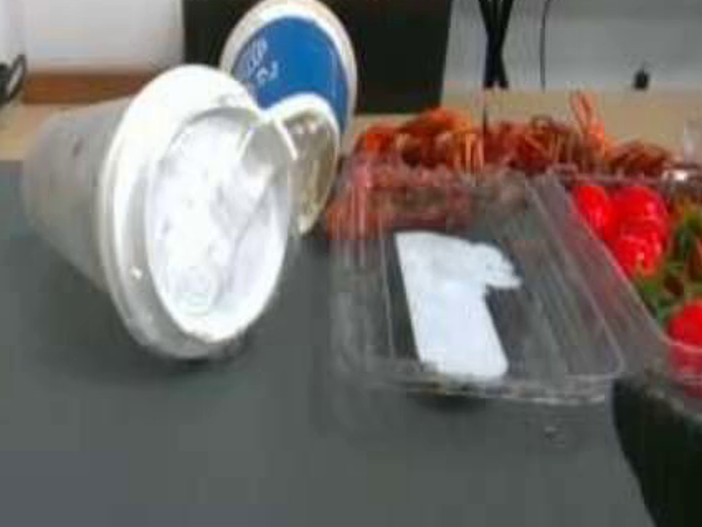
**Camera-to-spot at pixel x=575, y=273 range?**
369 millimeters

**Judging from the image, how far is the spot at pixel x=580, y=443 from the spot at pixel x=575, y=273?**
81 millimeters

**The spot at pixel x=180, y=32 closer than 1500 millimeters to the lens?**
Yes

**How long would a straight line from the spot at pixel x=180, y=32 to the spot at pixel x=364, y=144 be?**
325 millimeters

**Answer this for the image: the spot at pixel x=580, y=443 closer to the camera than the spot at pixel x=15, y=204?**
Yes

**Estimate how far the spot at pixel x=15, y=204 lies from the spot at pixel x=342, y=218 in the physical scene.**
226 millimeters

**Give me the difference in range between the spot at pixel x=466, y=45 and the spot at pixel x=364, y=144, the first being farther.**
2222 millimeters

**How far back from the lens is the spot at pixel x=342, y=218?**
415 millimeters

